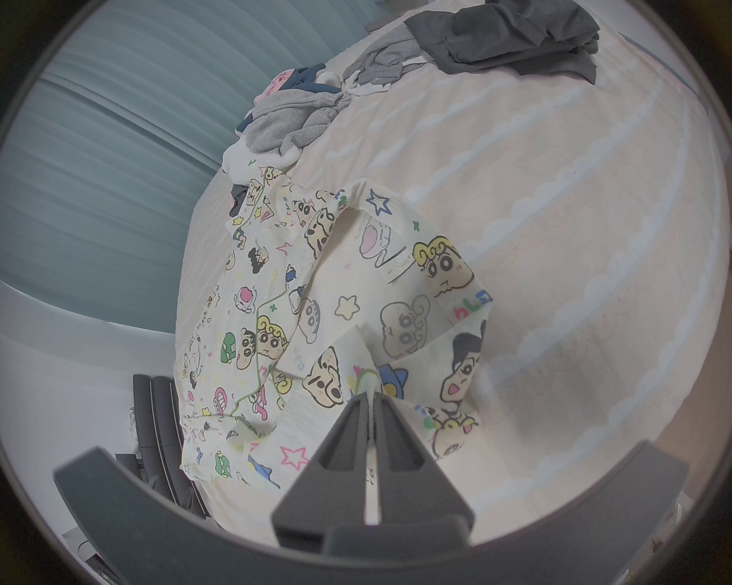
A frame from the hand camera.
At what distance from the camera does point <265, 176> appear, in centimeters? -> approximately 27.3 cm
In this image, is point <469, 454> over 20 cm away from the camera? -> nope
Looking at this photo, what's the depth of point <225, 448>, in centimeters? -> approximately 19.2 cm
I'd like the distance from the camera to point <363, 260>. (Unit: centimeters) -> approximately 17.4 cm
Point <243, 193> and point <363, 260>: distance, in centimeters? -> approximately 31.5 cm
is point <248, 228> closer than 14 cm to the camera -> nope
